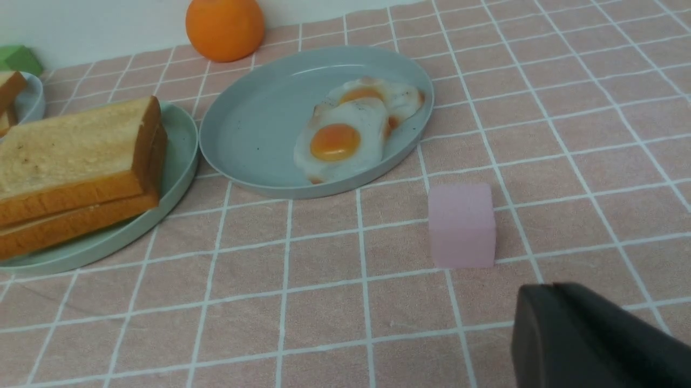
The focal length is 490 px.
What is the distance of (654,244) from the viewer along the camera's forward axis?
0.269 meters

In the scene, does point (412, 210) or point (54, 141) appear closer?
point (412, 210)

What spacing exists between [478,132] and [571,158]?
0.221 feet

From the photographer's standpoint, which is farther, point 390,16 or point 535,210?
point 390,16

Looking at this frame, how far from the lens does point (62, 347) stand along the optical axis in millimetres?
287

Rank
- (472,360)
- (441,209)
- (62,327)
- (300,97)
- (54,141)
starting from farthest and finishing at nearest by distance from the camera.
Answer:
(300,97), (54,141), (62,327), (441,209), (472,360)

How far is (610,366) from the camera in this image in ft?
0.274

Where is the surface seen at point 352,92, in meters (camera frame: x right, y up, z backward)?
(-0.003, 0.091, -0.405)

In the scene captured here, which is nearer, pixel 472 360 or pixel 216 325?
pixel 472 360

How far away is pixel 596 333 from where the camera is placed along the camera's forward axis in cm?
9.1

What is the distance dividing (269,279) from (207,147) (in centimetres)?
13.6

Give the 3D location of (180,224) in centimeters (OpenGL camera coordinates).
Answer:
(-12.4, -1.5, -34.5)

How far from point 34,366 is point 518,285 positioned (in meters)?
0.277

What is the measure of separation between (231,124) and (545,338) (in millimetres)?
365

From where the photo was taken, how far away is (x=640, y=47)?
399mm

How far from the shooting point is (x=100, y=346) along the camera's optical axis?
284mm

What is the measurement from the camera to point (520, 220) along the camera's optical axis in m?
0.296

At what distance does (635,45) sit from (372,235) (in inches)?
11.02

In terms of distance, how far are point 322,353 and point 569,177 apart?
7.50 inches

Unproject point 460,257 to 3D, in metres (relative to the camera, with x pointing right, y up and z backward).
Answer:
(0.058, -0.031, -0.272)

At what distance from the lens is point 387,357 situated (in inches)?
9.82

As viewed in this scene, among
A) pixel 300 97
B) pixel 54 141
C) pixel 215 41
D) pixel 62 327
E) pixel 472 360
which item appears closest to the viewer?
pixel 472 360

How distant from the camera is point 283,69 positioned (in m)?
0.451
